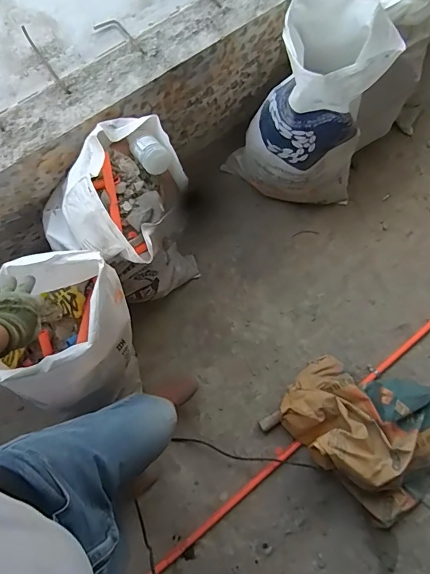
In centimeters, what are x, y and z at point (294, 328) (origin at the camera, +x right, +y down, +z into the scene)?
(27.0, 13.8, 136.9)

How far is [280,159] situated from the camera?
43.05 inches

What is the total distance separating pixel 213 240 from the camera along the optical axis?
4.561ft

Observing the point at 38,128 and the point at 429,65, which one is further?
the point at 429,65

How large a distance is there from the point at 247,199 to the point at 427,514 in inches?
44.69

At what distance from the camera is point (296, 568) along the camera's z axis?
123.4 centimetres

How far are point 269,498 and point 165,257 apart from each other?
0.795 metres

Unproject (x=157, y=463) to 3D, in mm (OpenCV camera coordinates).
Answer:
(-173, 531, 1243)

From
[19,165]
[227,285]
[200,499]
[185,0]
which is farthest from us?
[227,285]

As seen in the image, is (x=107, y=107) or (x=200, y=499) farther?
(x=200, y=499)

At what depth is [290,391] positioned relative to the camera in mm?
1243

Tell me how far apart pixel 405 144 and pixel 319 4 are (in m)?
0.767

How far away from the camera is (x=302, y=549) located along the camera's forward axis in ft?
4.127

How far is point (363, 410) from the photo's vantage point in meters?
1.207

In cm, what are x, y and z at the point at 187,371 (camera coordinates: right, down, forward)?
(-9.1, 27.5, 133.6)

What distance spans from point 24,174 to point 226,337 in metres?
0.777

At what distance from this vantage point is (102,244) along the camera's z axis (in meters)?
0.873

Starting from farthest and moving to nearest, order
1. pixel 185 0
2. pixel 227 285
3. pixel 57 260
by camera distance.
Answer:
pixel 227 285, pixel 185 0, pixel 57 260

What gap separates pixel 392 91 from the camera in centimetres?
119.9

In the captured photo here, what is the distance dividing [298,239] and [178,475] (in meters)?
0.855

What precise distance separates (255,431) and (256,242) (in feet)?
2.039

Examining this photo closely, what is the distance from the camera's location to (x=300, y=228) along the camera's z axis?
1.427 metres

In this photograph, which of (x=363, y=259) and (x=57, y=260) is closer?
(x=57, y=260)
